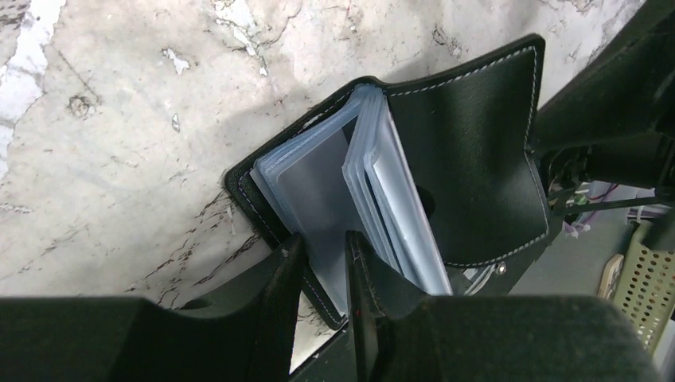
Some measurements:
Query: How far does the hand need to go straight ahead to be even with the card holder located at <465, 109>?
Result: 23 mm
Query: How much left-right adjustment before the fingers are lined up with the card holder located at <465, 109>?
Result: Right 53 mm
